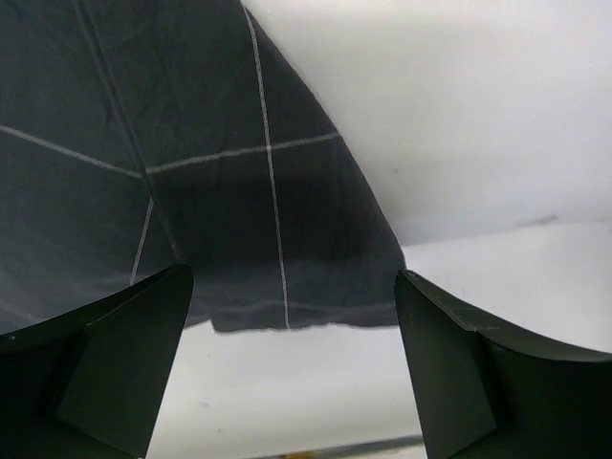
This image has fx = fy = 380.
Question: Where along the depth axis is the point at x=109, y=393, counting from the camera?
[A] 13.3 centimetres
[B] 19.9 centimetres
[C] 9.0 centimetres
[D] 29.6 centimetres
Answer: [C]

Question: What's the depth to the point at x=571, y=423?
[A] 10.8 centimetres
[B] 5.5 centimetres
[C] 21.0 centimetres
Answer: [B]

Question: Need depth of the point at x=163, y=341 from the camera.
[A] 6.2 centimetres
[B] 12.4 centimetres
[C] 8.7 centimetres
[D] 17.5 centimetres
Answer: [B]

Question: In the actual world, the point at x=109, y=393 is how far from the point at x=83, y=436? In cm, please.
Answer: 1.0 centimetres

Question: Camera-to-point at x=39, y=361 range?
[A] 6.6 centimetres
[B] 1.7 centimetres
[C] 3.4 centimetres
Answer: [A]

